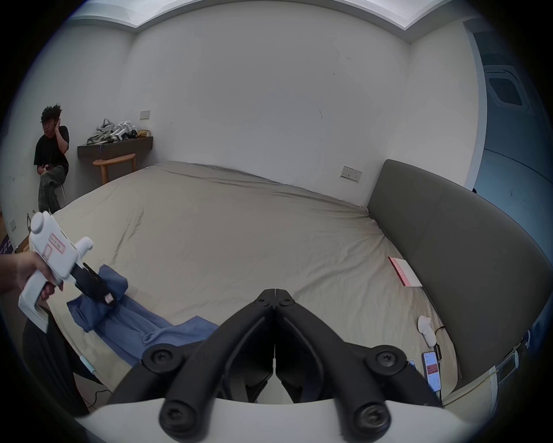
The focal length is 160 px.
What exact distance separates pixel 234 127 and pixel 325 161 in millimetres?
821

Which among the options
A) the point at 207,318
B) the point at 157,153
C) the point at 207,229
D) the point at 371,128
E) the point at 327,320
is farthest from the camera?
the point at 157,153

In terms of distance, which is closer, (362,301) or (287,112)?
(362,301)

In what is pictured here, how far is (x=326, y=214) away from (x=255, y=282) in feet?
2.325

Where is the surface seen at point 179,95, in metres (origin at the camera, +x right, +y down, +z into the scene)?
(-0.927, -1.197, 1.057)

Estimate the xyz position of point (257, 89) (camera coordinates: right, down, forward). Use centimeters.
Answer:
(-15.7, -106.3, 103.2)

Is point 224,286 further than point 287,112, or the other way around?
point 287,112

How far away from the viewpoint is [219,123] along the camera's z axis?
119.0 centimetres

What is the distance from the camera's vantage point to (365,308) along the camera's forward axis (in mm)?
431

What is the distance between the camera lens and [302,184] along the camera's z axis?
4.502 feet

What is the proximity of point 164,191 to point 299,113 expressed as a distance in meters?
1.112

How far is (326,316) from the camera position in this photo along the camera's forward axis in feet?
1.288

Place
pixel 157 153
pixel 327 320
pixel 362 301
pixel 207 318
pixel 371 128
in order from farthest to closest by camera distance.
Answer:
1. pixel 157 153
2. pixel 371 128
3. pixel 362 301
4. pixel 327 320
5. pixel 207 318

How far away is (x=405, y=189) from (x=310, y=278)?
89.9 cm

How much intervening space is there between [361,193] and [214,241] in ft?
4.243

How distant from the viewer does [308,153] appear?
4.084 feet

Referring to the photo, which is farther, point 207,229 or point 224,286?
point 207,229

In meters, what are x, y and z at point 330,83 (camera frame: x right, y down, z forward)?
(0.429, -1.091, 0.941)

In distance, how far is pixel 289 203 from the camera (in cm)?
102.8

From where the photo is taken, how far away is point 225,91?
1048 millimetres

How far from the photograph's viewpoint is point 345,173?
1.278 m

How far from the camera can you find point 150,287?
1.079ft

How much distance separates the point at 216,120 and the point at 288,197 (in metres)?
0.931
